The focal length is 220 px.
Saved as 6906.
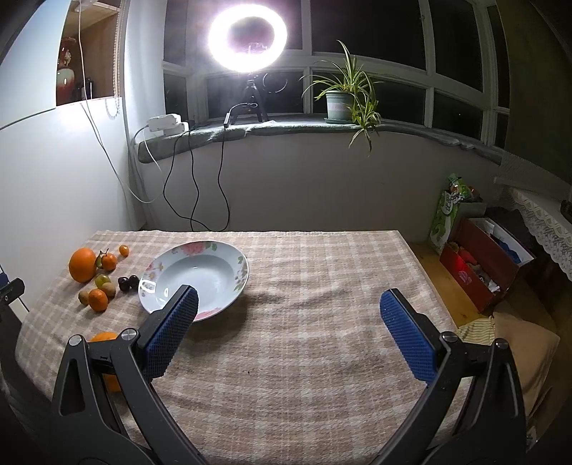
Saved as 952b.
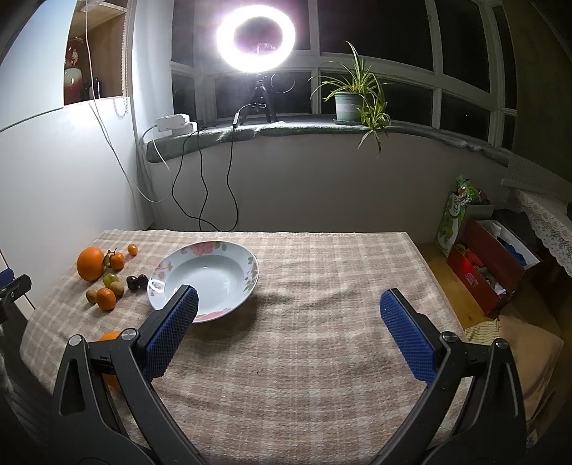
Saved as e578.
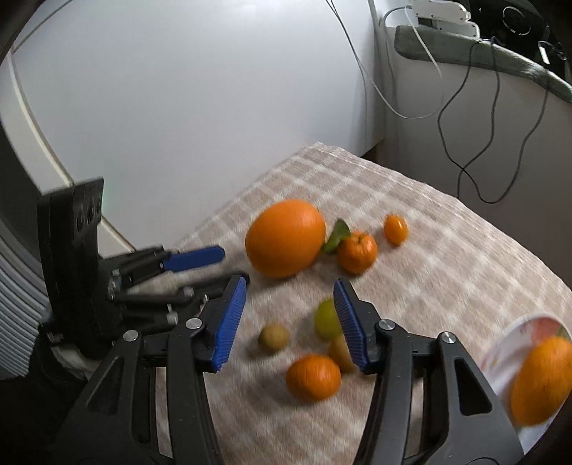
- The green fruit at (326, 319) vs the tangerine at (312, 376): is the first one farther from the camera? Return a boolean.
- True
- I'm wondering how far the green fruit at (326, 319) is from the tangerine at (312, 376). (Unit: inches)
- 1.9 in
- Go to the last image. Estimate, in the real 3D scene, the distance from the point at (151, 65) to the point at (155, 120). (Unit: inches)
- 2.9 in
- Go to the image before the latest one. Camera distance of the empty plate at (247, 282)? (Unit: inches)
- 12.1 in
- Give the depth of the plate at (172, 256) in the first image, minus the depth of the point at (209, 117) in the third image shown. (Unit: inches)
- 3.7 in
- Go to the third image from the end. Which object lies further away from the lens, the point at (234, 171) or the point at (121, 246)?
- The point at (234, 171)
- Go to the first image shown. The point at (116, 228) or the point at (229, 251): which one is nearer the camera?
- The point at (229, 251)
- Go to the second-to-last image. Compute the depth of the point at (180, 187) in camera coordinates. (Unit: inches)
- 27.9 in
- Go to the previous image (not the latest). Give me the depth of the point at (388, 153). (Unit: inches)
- 25.2 in
